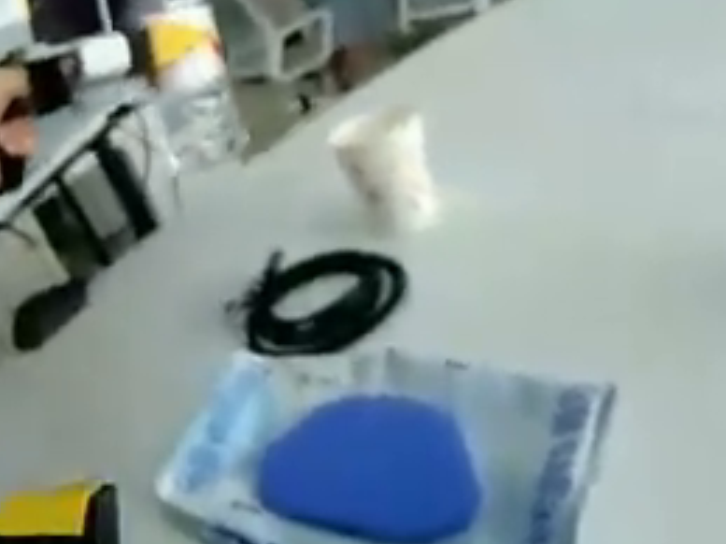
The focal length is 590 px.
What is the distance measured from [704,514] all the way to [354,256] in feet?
0.941

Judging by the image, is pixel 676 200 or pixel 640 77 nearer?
pixel 676 200

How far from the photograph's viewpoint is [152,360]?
16.63 inches

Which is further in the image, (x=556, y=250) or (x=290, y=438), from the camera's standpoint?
(x=556, y=250)

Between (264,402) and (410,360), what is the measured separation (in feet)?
0.276

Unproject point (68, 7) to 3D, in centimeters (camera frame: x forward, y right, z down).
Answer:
(62.0, -37.7, -31.3)

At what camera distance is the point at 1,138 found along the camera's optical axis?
0.309 meters

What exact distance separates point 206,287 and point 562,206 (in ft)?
0.956

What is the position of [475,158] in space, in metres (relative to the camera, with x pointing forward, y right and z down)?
(0.501, 0.096, -0.098)

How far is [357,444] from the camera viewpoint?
269mm

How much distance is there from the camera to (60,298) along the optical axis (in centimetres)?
54.6

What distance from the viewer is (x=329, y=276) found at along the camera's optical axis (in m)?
0.427

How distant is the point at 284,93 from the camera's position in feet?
9.163

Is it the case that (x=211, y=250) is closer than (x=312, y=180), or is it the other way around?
(x=211, y=250)

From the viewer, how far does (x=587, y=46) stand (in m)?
0.662

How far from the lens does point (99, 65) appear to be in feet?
1.029

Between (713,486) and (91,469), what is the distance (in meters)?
0.346
